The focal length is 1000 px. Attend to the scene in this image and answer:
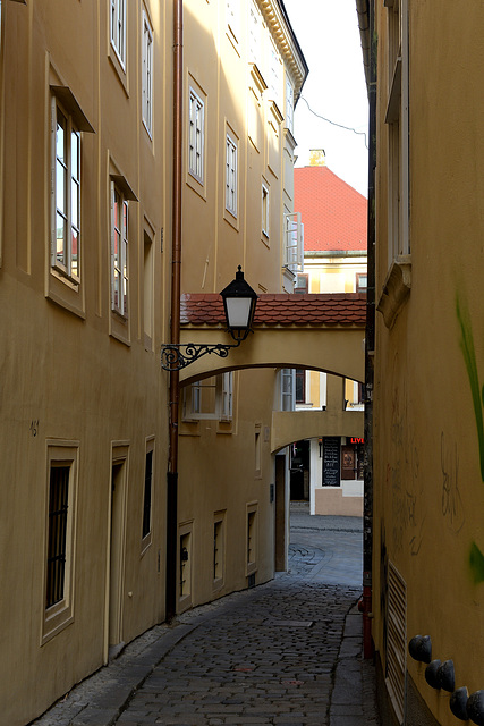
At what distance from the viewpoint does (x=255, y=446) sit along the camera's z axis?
864 inches

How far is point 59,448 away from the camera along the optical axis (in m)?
7.84

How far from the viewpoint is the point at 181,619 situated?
561 inches

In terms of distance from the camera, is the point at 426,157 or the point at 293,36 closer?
the point at 426,157

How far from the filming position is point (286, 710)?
8086 millimetres

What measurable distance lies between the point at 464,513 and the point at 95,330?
6.19m

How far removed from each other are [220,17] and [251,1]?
3.40 metres

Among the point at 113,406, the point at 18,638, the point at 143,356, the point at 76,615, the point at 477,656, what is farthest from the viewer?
the point at 143,356

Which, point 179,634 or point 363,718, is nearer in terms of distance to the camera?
point 363,718

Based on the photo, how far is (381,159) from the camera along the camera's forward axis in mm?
8227

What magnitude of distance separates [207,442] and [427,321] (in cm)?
1244

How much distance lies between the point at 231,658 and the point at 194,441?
541 cm

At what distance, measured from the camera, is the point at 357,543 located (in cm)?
3297

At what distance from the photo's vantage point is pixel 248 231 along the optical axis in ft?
68.8

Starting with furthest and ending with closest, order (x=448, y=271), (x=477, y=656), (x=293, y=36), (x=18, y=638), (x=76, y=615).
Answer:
(x=293, y=36) > (x=76, y=615) > (x=18, y=638) > (x=448, y=271) > (x=477, y=656)

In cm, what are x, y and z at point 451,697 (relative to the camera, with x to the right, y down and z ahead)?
(73, 116, 349)

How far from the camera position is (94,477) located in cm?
924

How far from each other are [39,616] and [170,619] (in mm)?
6752

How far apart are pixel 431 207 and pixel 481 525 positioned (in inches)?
68.2

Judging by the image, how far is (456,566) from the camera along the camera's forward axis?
11.9ft

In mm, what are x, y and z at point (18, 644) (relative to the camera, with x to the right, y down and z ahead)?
(-1469, 1853, 6605)

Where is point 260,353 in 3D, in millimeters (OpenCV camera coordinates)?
(263, -140, 14547)

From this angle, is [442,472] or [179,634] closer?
[442,472]
